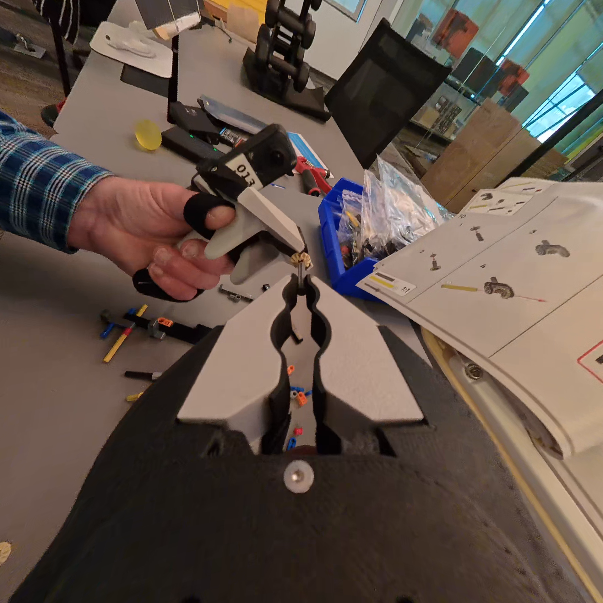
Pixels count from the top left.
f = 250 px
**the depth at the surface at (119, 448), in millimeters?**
57mm

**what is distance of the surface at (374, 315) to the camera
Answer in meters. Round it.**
0.45m

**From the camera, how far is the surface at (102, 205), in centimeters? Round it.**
21cm

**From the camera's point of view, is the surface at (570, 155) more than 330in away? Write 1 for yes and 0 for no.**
0

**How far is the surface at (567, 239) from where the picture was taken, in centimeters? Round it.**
20cm

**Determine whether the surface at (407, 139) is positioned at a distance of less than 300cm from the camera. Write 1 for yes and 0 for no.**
0

